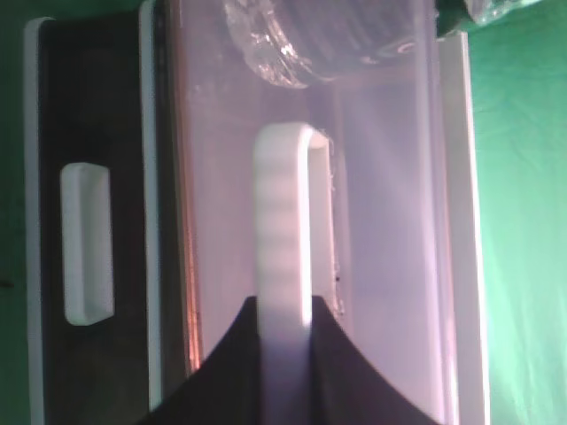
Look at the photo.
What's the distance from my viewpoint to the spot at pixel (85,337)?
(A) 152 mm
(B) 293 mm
B

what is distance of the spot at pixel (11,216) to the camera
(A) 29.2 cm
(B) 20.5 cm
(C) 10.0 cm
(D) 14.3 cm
A

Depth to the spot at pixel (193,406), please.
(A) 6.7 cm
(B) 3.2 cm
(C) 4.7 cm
A

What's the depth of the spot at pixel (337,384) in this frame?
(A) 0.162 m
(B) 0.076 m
B

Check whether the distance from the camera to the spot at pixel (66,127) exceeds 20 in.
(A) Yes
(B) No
B

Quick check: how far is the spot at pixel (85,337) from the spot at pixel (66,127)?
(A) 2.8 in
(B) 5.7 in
B

